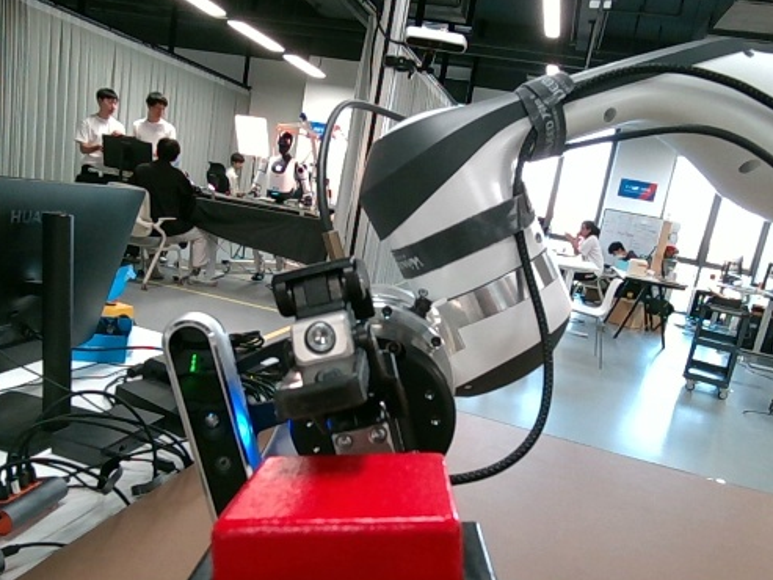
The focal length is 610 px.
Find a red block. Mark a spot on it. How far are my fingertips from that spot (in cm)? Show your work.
Where the fingertips would meet: at (351, 554), depth ≈ 16.4 cm
Red block: at (341, 576), depth ≈ 11.8 cm
Ahead = object depth - fingertip depth = 11.8 - 16.4 = -4.6 cm
Right of the fingertips ≈ 0.1 cm
Down from the fingertips ≈ -1.3 cm
Straight-line distance = √(ahead² + right² + down²) = √((-4.6)² + 0.1² + (-1.3)²) = 4.8 cm
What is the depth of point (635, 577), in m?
0.824
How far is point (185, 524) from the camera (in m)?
0.757
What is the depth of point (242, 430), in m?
0.373
